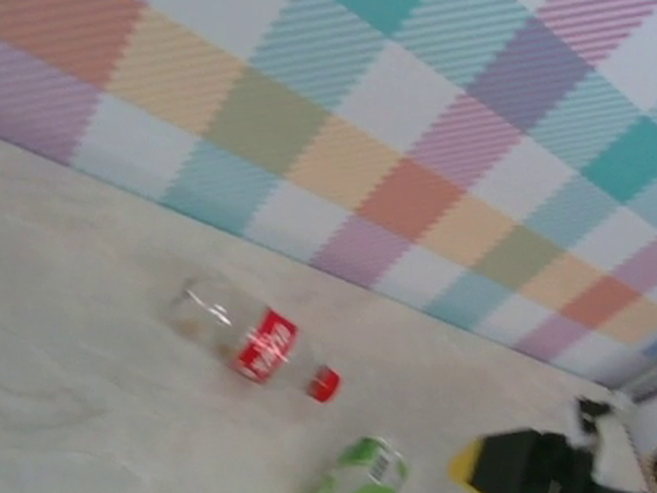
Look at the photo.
A ruler laid along the red label at (266, 349) would read about fifty-nine millimetres.
To grasp the red label at (266, 349), the gripper must open about thirty-five millimetres.
Along the camera's viewing axis, the red label at (266, 349) is five hundred twenty-eight millimetres out.
